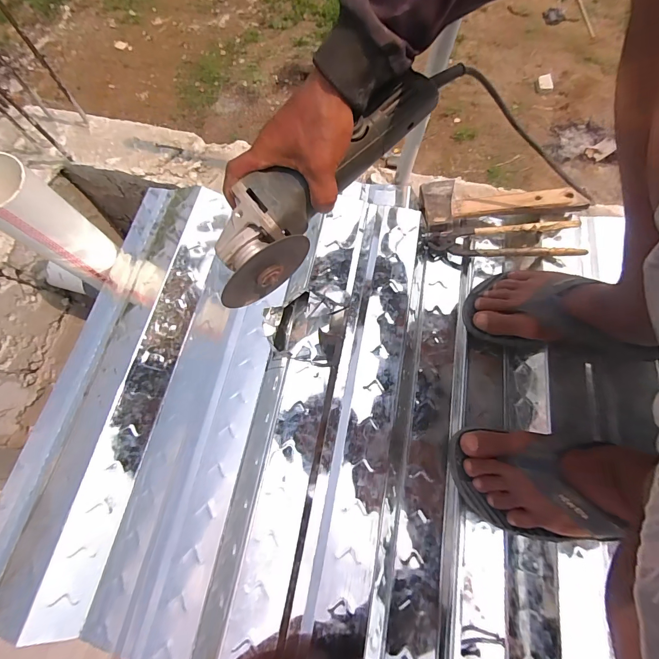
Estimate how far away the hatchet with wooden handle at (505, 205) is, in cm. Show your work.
Edges: (419, 202), (591, 202)
Real size ~ 26.9 cm
Size in pixels = 591 - 419 = 172 px
Focal length ~ 360 px
Distance = focal length * real size / size in pixels = 360 * 26.9 / 172 = 56.3 cm
